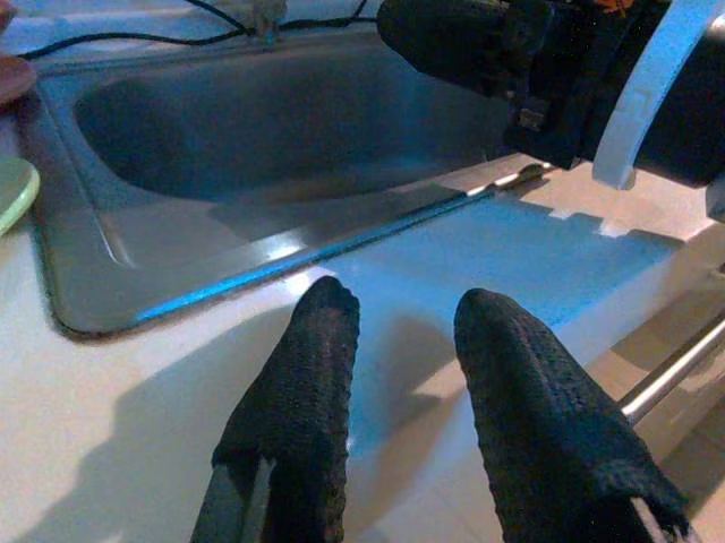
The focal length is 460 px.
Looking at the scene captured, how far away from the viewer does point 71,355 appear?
12.0 centimetres

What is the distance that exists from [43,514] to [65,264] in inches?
3.49

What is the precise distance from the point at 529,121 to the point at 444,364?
0.089 meters

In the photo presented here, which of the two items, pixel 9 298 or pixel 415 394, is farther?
pixel 9 298

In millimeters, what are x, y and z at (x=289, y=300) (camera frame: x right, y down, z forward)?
(-24, 8, 142)

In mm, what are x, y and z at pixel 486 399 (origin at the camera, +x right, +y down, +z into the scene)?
(20, 21, 77)

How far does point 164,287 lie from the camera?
141 mm

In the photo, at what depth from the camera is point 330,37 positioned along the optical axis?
0.550 m

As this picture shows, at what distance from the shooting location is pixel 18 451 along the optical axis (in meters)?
0.101

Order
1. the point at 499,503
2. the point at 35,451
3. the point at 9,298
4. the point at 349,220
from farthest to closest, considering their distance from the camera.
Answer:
the point at 349,220 > the point at 9,298 > the point at 35,451 > the point at 499,503

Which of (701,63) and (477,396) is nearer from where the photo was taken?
(477,396)

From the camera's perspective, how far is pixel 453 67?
16.5cm

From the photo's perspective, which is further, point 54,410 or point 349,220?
point 349,220

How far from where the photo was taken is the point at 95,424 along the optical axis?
4.16 inches

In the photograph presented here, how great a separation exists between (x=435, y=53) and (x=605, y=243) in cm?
9.3

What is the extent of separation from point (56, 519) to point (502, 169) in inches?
8.09

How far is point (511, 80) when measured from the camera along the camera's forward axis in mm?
147

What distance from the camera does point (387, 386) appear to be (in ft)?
0.365

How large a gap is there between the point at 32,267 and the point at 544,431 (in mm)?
166

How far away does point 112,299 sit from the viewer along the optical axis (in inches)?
5.37

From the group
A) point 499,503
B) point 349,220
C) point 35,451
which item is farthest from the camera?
point 349,220

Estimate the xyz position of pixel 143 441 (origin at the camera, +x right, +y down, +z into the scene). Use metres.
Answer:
(-0.050, 0.038, 0.103)
